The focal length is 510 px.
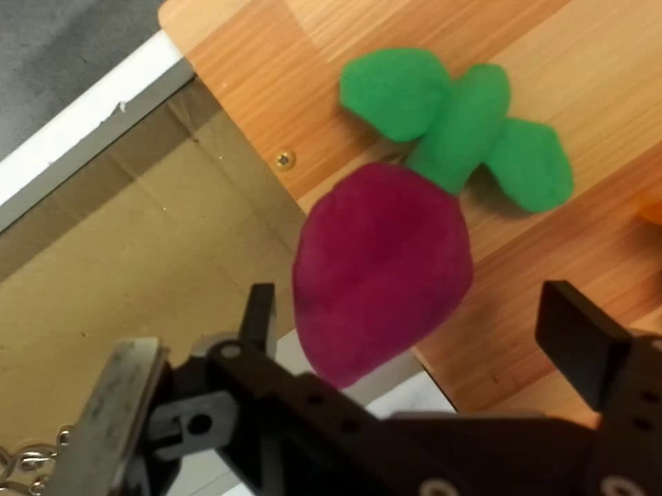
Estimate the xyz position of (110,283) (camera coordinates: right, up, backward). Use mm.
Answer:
(-125, -20, -285)

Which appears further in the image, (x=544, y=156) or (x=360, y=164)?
(x=360, y=164)

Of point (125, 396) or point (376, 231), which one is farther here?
point (376, 231)

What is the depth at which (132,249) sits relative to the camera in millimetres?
277

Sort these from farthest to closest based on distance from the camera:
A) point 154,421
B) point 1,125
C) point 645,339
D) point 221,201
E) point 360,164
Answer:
point 1,125 > point 221,201 > point 360,164 > point 645,339 > point 154,421

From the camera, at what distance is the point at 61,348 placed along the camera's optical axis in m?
0.301

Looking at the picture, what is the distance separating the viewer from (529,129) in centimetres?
15.0

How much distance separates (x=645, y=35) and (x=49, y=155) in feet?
0.690

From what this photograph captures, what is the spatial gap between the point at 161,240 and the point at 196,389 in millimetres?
180

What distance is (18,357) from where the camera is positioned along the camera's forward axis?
0.991ft

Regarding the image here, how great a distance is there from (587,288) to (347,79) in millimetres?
116

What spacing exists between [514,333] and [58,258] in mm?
238

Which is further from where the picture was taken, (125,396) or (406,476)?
(125,396)

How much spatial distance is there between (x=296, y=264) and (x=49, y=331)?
20.5 centimetres

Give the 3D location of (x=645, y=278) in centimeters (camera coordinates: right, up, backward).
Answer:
(11.4, -1.1, -18.6)

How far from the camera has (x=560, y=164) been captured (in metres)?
0.149

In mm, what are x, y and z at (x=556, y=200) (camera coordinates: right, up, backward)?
(68, 14, -153)

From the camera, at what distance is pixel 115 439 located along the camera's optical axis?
3.44 inches

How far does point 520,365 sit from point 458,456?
0.404ft

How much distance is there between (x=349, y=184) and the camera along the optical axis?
0.160 m

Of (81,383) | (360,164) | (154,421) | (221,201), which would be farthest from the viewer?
(81,383)

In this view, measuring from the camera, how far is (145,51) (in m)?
0.180

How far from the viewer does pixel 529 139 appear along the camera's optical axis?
15.0cm
